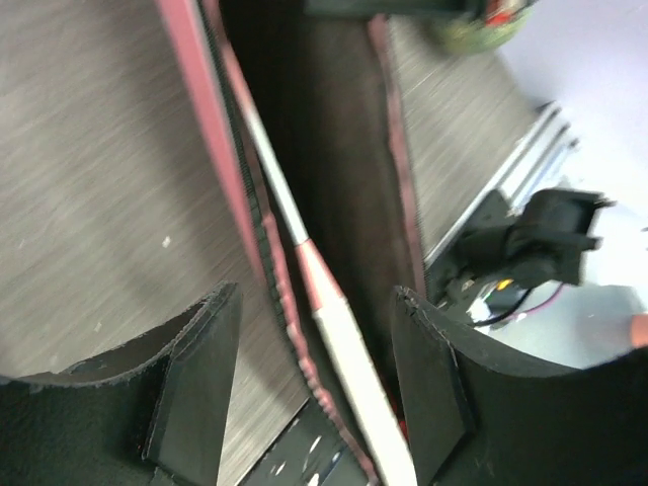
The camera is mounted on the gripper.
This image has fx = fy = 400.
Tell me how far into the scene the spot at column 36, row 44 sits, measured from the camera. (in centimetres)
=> 29cm
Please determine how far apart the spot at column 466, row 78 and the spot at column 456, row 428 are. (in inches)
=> 21in
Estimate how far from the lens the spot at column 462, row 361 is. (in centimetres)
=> 8cm
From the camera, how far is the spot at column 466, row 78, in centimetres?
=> 52cm
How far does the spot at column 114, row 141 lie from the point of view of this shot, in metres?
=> 0.31m
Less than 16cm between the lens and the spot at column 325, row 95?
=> no
